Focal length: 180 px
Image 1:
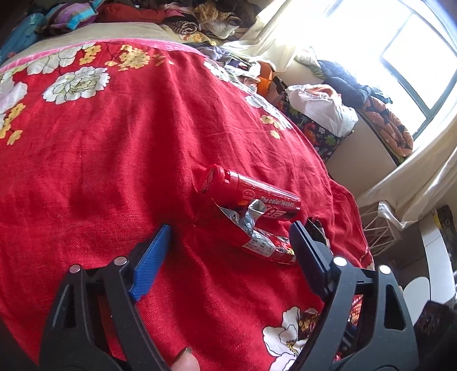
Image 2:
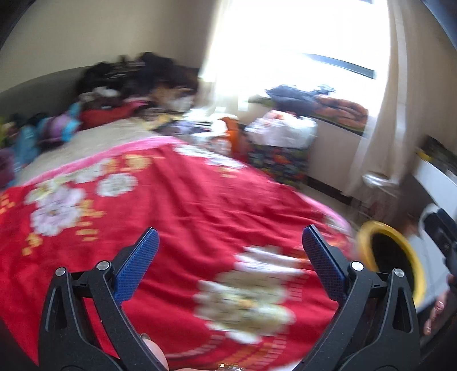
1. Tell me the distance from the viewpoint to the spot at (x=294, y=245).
30.4 centimetres
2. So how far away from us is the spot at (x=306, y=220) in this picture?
37.1 centimetres
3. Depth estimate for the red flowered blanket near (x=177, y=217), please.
31.5 centimetres
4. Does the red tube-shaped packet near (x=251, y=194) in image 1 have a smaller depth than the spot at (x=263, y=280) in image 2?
yes
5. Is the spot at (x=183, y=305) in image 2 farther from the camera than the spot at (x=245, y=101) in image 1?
no
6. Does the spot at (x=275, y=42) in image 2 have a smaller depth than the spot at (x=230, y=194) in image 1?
no
